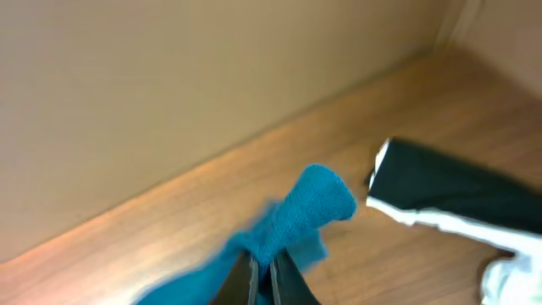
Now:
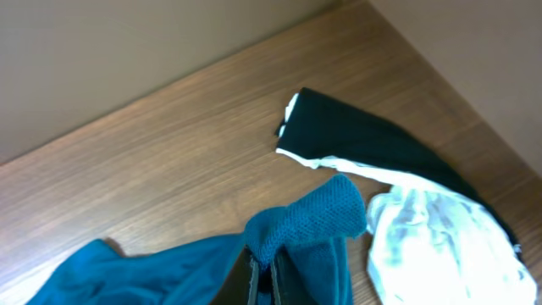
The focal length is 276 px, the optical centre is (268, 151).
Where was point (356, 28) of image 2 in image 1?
[452, 74]
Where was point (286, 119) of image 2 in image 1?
[376, 168]
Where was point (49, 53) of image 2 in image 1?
[172, 113]
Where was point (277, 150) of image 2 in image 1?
[367, 202]
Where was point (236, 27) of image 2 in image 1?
[325, 81]
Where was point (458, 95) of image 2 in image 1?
out of view
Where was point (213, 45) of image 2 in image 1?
[302, 98]
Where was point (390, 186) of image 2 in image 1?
[514, 254]
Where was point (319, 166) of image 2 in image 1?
[416, 222]
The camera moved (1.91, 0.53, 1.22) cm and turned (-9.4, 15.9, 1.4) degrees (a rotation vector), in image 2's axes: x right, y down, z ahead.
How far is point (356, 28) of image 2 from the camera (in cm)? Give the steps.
In image 1: (452, 74)
Lens distortion: small
Corrected for the turn = (452, 74) rotated by (9.4, -15.9, -1.4) degrees = (361, 33)
Shift in x = 361 - 356 = 5 px, too small to triangulate
Estimated depth: about 61.5 cm
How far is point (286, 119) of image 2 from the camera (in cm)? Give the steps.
In image 1: (376, 168)
Lens distortion: small
Corrected for the turn = (376, 168) rotated by (9.4, -15.9, -1.4) degrees = (294, 121)
Shift in x = 294 - 286 = 8 px, too small to triangulate
Estimated depth: about 51.9 cm
